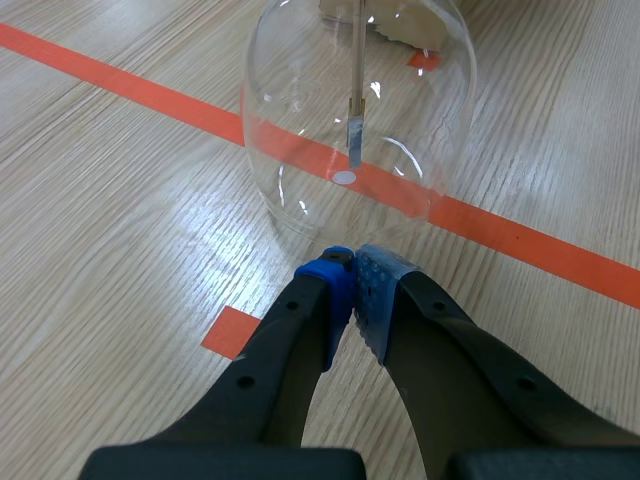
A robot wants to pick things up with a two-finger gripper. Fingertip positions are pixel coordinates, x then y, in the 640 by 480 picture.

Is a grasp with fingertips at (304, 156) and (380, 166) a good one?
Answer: No

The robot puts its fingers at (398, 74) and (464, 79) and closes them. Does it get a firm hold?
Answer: No

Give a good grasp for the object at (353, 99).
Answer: [[322, 100], [391, 109]]

